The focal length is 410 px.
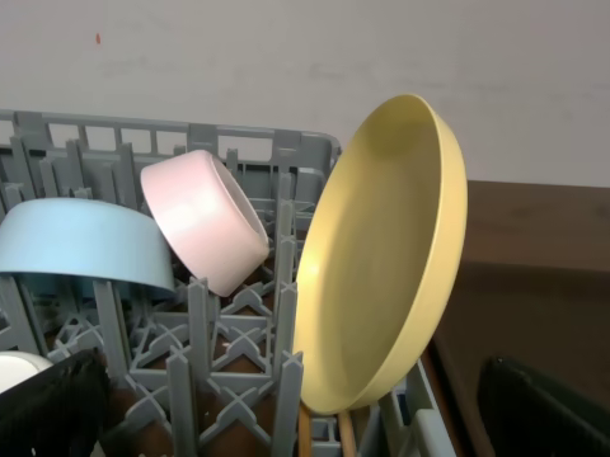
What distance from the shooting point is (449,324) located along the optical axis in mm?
361

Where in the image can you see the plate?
(381,255)

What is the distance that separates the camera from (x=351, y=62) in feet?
1.822

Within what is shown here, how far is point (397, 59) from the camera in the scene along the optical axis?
1.832 feet

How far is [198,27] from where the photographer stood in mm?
516

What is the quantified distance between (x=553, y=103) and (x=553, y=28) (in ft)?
0.343

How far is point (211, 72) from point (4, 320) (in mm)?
383

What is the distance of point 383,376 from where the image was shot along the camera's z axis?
16.7 cm

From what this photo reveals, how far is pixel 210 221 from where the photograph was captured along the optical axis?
0.909 feet

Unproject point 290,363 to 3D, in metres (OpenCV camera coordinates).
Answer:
(-0.007, 0.063, 0.192)

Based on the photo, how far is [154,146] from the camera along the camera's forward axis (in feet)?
1.538

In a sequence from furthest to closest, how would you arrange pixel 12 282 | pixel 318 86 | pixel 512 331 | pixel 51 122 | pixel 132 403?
pixel 318 86, pixel 51 122, pixel 512 331, pixel 132 403, pixel 12 282

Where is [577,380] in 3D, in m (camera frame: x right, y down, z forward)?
(0.209, 0.116, 0.321)

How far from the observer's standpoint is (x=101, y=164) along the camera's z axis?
1.433ft

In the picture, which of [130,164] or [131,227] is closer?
[131,227]

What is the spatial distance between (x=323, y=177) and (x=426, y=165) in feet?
0.822

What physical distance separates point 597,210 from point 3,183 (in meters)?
0.776

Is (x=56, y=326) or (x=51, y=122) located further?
(x=51, y=122)
